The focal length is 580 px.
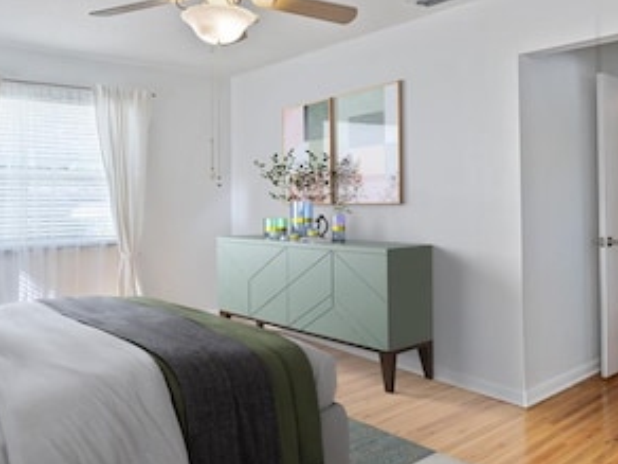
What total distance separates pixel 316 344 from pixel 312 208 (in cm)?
115

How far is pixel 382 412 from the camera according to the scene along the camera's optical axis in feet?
11.3

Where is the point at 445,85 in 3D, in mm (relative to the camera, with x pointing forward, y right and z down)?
(3790, 923, -987)

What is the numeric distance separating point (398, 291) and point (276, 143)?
7.33 ft

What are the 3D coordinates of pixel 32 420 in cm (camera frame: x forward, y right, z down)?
(173, -79, 54)

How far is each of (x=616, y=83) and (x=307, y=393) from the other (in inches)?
121

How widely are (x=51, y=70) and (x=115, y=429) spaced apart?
3.83 m

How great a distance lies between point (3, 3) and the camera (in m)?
3.56

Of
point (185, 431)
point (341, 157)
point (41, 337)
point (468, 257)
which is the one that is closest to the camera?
point (185, 431)

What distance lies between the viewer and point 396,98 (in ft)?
13.4

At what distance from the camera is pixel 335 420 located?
2.38 metres

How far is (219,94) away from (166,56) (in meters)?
0.92

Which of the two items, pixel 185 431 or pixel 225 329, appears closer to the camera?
pixel 185 431

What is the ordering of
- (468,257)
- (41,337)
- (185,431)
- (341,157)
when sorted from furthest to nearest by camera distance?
1. (341,157)
2. (468,257)
3. (41,337)
4. (185,431)

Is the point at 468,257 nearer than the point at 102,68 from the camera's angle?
Yes

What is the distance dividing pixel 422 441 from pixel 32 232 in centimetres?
347

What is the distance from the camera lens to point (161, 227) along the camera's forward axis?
5.46m

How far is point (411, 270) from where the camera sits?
3.74 metres

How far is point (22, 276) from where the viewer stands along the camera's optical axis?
4713 millimetres

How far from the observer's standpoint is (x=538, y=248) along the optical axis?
139 inches

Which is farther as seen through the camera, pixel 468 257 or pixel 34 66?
pixel 34 66

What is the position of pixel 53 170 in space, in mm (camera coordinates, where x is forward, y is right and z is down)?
(4838, -2091, -520)

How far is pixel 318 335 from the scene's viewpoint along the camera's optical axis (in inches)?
164
